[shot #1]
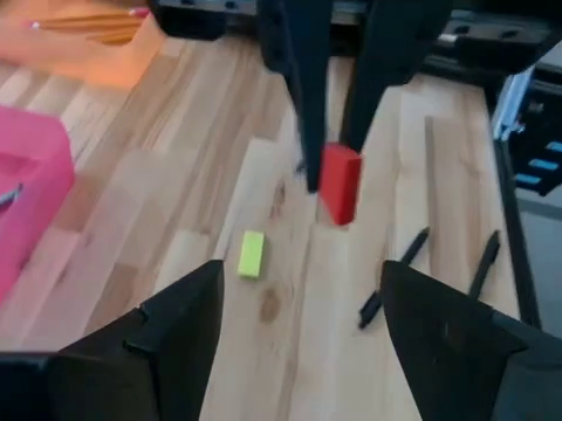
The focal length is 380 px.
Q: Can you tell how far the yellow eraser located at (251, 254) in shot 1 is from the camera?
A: Approx. 0.381 m
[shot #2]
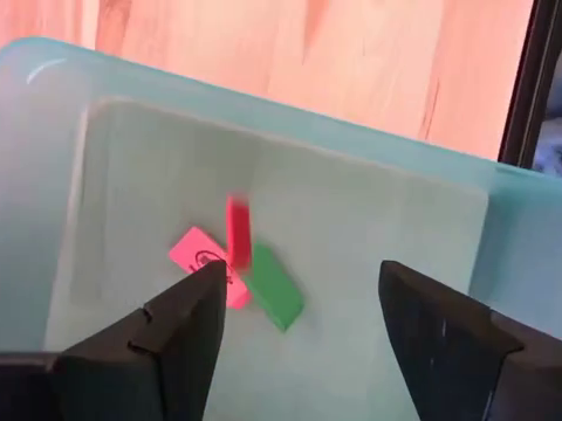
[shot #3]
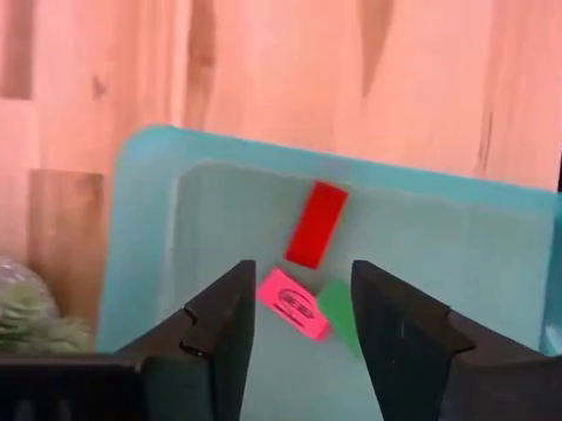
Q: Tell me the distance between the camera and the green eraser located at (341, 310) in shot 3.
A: Approx. 0.221 m
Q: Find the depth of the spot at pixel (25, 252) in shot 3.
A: Approx. 0.232 m
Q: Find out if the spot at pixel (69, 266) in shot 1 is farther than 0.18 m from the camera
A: Yes
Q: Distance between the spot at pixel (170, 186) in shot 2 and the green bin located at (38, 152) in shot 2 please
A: Approx. 0.064 m
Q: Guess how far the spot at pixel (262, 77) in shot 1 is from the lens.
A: Approx. 0.534 m
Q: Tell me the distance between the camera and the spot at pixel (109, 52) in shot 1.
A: Approx. 0.438 m
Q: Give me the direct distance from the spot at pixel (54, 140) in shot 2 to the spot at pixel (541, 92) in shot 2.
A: Approx. 0.277 m
